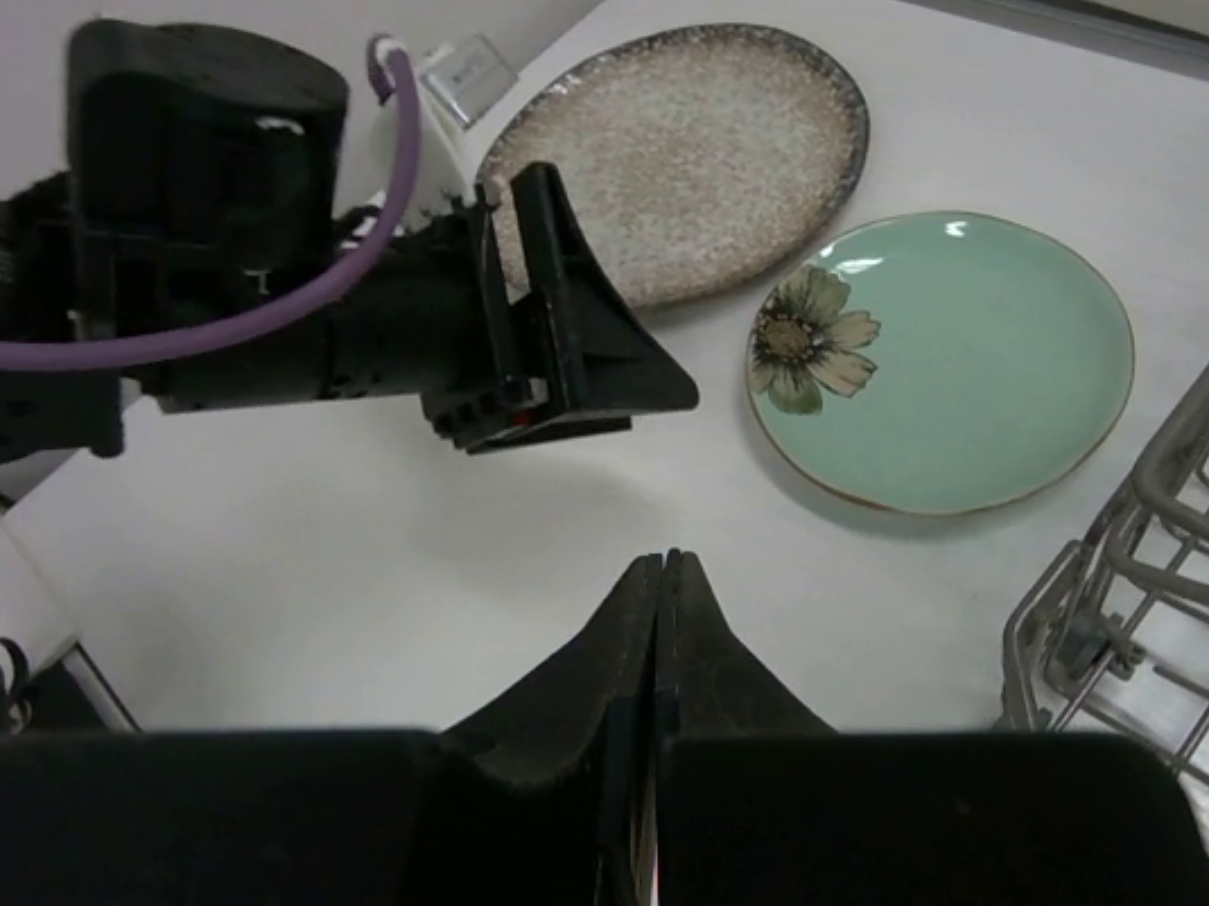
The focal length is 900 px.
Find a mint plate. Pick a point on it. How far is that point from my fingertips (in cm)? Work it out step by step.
Where the fingertips would meet: at (666, 576), depth ≈ 14.9 cm
Mint plate: at (966, 364), depth ≈ 47.4 cm
Ahead = object depth - fingertip depth = 47.4 - 14.9 = 32.5 cm
Right of the fingertips ≈ 14.7 cm
Down from the fingertips ≈ -7.0 cm
Distance = sqrt(ahead^2 + right^2 + down^2) = sqrt(32.5^2 + 14.7^2 + (-7.0)^2) = 36.4 cm
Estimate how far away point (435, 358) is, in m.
0.336
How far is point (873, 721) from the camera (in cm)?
39.4
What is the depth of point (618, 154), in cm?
62.6
